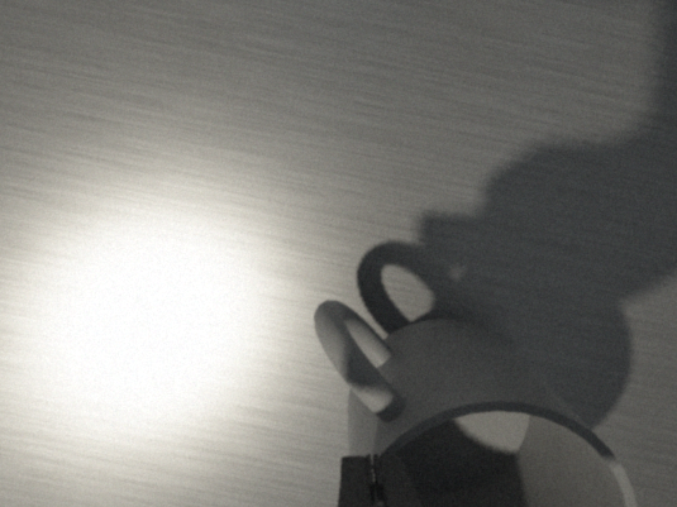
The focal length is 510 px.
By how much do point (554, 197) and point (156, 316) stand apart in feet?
0.582

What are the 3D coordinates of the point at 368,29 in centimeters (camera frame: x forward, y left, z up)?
(20.6, -1.2, 8.9)

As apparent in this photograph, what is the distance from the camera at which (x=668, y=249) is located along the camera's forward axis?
218mm

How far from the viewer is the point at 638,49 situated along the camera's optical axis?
8.12 inches

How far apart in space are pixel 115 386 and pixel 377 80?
0.573ft

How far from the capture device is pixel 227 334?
225 mm

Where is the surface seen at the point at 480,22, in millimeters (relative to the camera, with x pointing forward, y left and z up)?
(205, -56, 91)

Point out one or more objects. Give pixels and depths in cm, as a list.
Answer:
- mug (484, 459): 22.8 cm

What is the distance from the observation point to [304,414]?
23.0 cm

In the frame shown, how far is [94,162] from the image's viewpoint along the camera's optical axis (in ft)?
0.704

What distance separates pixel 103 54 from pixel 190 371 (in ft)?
0.449

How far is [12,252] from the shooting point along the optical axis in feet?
0.723

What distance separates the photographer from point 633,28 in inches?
8.07

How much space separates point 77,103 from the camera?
211 millimetres
